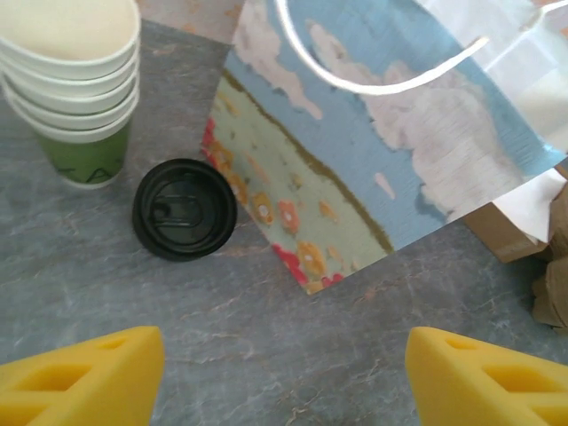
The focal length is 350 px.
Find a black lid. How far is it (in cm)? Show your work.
Position in the image: (184, 210)
Edge pixels: (133, 209), (236, 209)
Size in the image = 236 − 133 = 103 px
Physical size ≈ 8.9 cm
Depth = focal length × physical size ÷ size in the image = 350 × 8.9 ÷ 103 = 30.2 cm
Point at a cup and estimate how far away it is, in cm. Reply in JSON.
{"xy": [87, 157], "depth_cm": 28.3}
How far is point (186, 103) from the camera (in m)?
0.426
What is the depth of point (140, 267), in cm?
32.7
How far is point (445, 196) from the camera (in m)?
0.204
